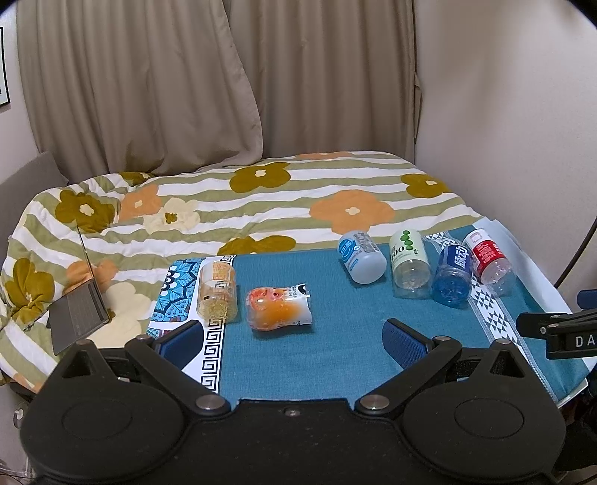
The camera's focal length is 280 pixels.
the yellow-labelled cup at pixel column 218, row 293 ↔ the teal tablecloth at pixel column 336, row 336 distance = 17 centimeters
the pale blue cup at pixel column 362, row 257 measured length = 9 centimeters
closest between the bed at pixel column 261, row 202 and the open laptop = the open laptop
